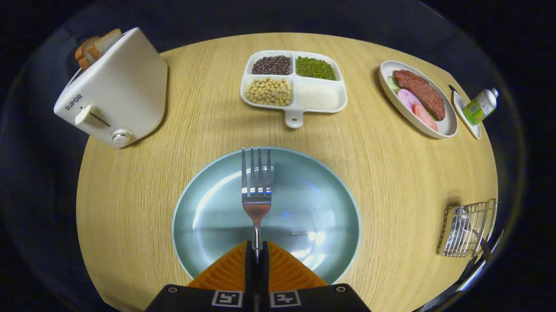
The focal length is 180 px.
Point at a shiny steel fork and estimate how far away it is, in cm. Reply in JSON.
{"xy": [255, 191], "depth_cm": 15.4}
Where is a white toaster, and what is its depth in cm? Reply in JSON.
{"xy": [119, 118], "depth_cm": 18.1}
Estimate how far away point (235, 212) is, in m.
0.21
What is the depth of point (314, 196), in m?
0.20
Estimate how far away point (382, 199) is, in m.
0.20
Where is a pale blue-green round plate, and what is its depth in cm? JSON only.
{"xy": [311, 220], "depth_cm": 19.8}
